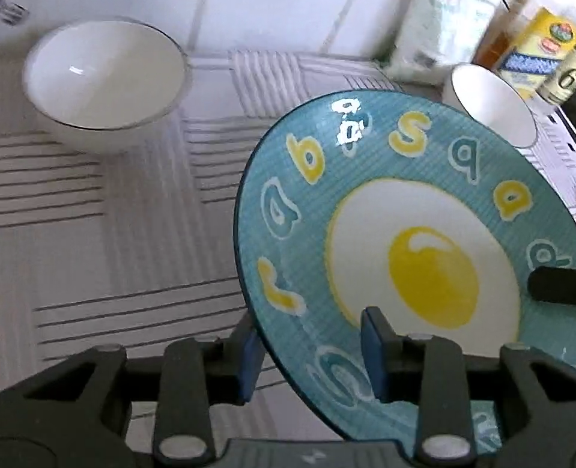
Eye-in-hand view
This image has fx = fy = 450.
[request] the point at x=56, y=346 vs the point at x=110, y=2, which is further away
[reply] The more distant is the point at x=110, y=2.
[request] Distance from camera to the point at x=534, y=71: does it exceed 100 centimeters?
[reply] no
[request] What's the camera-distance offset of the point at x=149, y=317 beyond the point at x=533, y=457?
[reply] Something like 21.5 centimeters.
